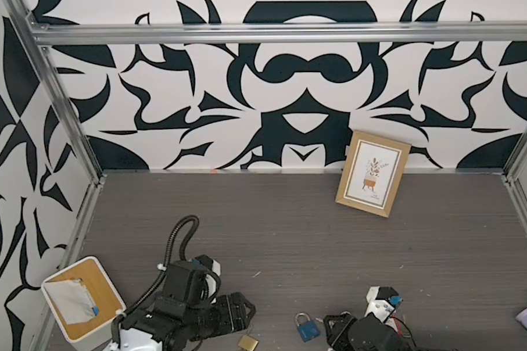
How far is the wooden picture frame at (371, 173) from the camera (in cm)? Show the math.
Edge pixels: (360, 208), (382, 138)
True size ≈ 18.7 cm
Size in the image = √((382 - 360)² + (208 - 138)²) = 73 px
Focal length ≈ 440 px
Distance from the camera = focal length · true size / size in the image = 440 · 18.7 / 73 = 112.7 cm
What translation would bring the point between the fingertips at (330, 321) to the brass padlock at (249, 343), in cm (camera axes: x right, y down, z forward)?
-16.3, 6.1, 6.0
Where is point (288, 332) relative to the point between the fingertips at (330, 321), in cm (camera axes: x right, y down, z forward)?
-8.1, 4.0, 7.1
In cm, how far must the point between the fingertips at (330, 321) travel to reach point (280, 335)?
12.5
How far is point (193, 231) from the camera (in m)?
0.75
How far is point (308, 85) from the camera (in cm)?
107.9
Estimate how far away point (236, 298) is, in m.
0.79
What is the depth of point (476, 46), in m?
1.01
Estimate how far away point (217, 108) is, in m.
1.13
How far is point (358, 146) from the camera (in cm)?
110.6
